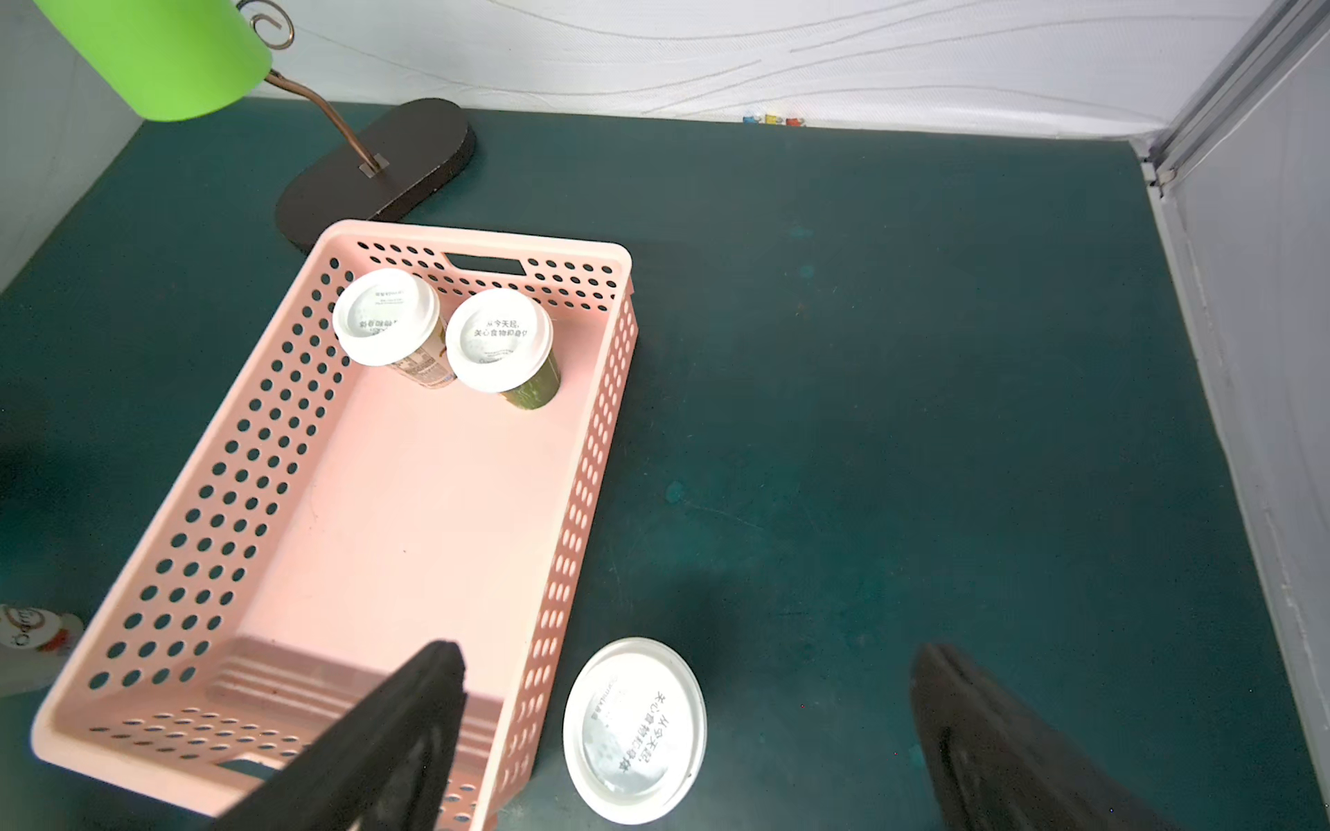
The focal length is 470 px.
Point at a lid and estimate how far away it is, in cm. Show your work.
Location: (634, 717)
Opposite edges: (563, 730), (706, 730)
Size in pixels = 706 - 563 = 143 px
Physical size ≈ 7.1 cm
Distance from the camera = focal length × physical size / size in pixels = 470 × 7.1 / 143 = 23.3 cm
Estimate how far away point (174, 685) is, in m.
0.30
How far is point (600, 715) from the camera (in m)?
0.23
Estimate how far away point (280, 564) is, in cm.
35.3
